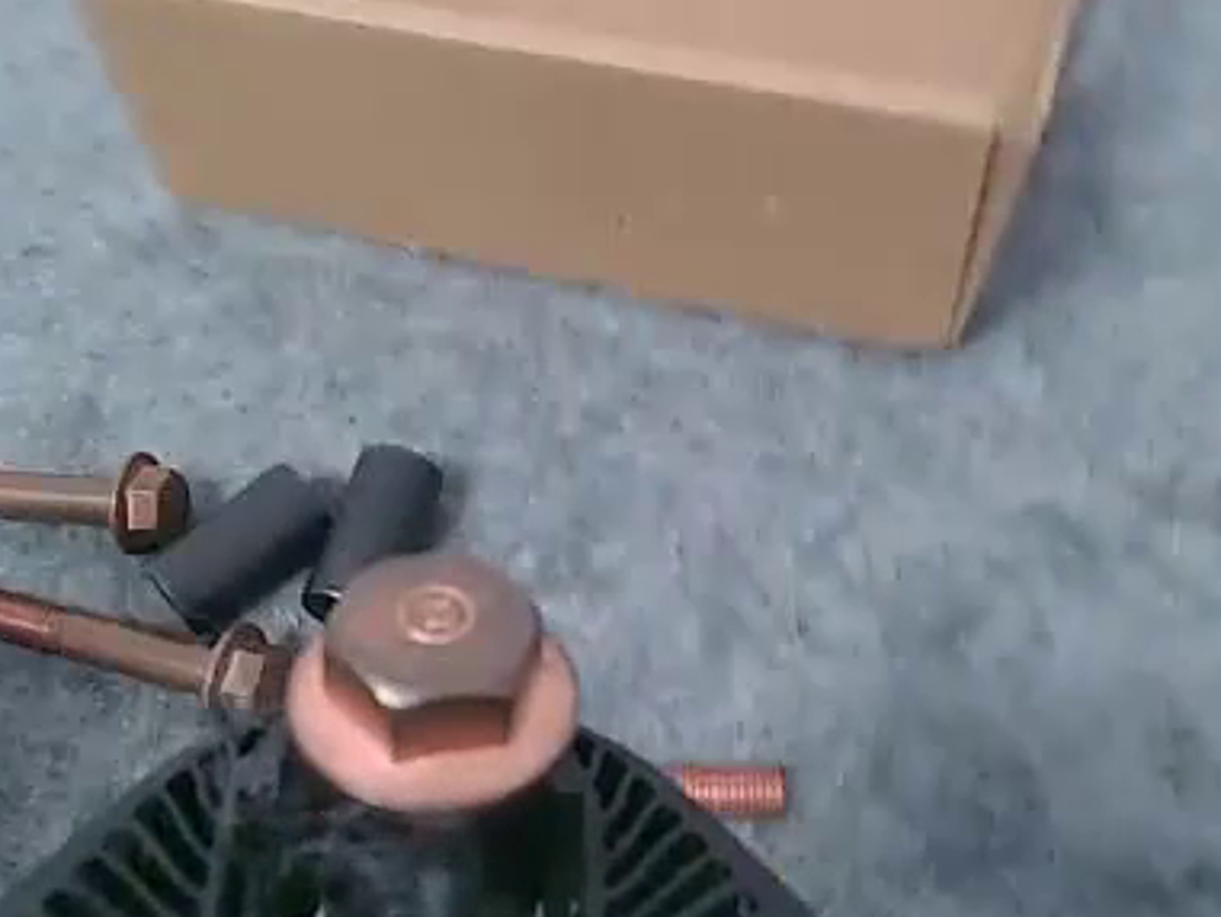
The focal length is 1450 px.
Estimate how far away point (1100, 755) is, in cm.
25.1
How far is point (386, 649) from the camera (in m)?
0.113
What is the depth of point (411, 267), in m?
0.326
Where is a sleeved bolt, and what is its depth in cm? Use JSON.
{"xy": [431, 668], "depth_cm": 11.1}
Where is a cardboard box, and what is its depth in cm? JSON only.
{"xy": [578, 152], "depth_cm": 27.7}
